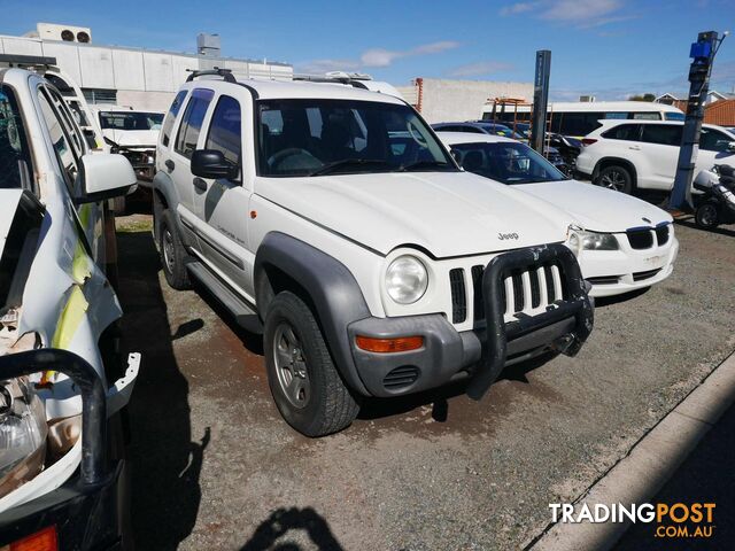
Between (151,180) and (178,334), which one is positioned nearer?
(178,334)

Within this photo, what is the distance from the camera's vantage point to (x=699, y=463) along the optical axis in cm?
309

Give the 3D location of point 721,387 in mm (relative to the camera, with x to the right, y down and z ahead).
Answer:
(2543, 804, 3961)

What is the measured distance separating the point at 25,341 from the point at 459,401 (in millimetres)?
2627

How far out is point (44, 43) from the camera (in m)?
27.2

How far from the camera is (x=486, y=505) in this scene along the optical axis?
106 inches

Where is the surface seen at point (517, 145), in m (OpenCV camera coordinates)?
(1.95, -1.70, 7.20)

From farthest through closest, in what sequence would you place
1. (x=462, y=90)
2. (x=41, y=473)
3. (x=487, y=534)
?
(x=462, y=90), (x=487, y=534), (x=41, y=473)

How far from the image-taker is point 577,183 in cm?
662

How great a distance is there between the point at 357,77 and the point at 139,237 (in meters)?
4.05

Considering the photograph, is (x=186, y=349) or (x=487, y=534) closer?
(x=487, y=534)

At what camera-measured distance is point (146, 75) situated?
101 feet

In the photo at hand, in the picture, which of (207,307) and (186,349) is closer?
(186,349)

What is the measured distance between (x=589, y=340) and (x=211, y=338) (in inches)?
125

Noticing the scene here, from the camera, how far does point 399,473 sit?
289 centimetres

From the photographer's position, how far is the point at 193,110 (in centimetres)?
483

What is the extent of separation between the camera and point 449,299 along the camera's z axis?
273cm

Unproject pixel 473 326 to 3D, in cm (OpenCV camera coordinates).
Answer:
(54, 26, 281)

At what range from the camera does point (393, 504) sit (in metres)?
2.66

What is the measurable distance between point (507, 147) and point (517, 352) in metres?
4.75

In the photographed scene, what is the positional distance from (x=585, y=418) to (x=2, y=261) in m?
3.25

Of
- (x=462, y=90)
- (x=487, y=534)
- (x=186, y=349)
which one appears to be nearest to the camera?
(x=487, y=534)

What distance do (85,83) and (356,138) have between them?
1185 inches
